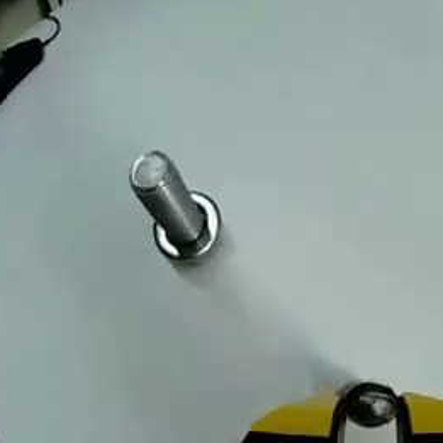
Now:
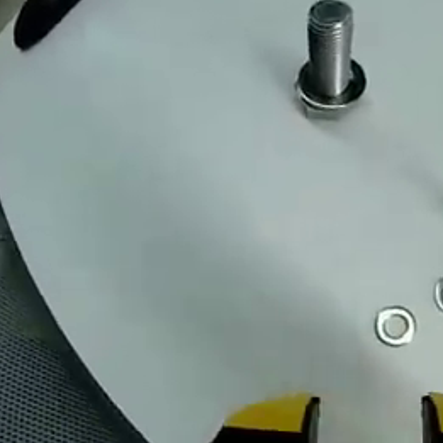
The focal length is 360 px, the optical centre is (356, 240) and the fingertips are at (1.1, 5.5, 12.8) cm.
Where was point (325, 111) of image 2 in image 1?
[181, 259]
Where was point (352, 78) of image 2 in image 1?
[202, 226]
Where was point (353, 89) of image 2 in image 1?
[205, 237]
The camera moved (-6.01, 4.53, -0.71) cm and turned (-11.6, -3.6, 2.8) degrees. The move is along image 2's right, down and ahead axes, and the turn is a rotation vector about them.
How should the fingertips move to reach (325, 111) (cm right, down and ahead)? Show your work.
In image 1: (181, 259)
Lens distortion: too large to triangulate
Estimated depth ~ 17.4 cm
Right of the camera ~ -1.6 cm
Down from the camera ~ -6.6 cm
From the fingertips = (right, down, depth) - fingertips = (-1.6, -6.6, 17.4) - (1.1, 5.5, 12.8) = (-2.7, -12.1, 4.6) cm
If I closed now, would that point be between the fingertips? no
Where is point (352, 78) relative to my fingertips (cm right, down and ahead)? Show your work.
In image 1: (202, 226)
Lens distortion: large, but it has little effect on this depth
Corrected for the turn = (202, 226) rotated by (11.6, 3.6, -2.8) degrees = (222, 160)
Shift in x = 222 - 352 = -130 px
Pixels from centre = 222 - 356 = -134 px
Depth = (focal length * move right - pixels from centre * move ahead) / shift = (360 * (-6.01) - (-134) * (-0.71)) / (-130) = (-2163.6 - 95.14) / (-130) = -2258.74 / (-130) = 17.4 cm
Right of the camera ~ -0.2 cm
Down from the camera ~ -8.4 cm
From the fingertips = (right, down, depth) - fingertips = (-0.2, -8.4, 17.4) - (1.1, 5.5, 12.8) = (-1.3, -13.9, 4.6) cm
If I closed now, would that point be between the fingertips? no
